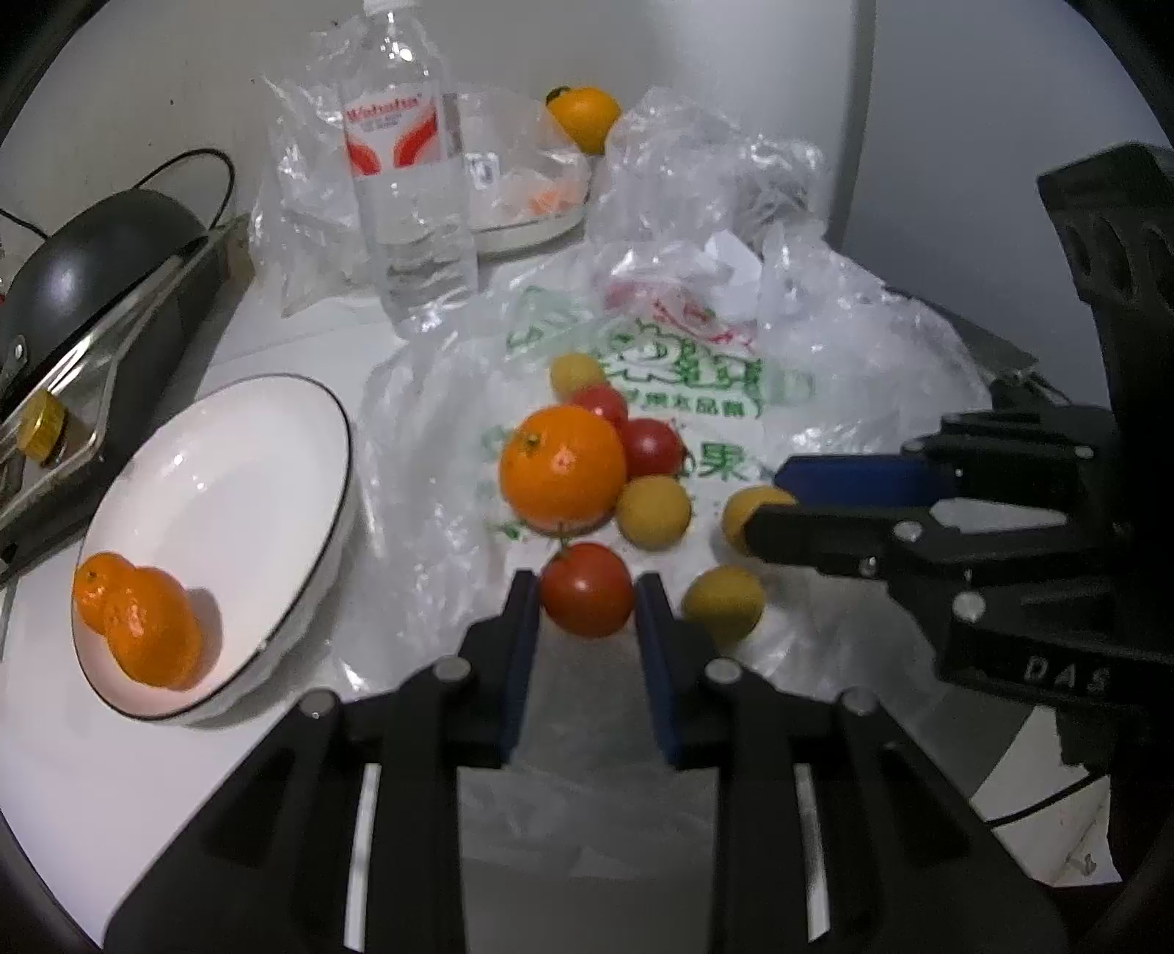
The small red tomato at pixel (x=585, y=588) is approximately 26 mm in width.
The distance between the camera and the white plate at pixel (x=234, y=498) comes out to 169 mm.
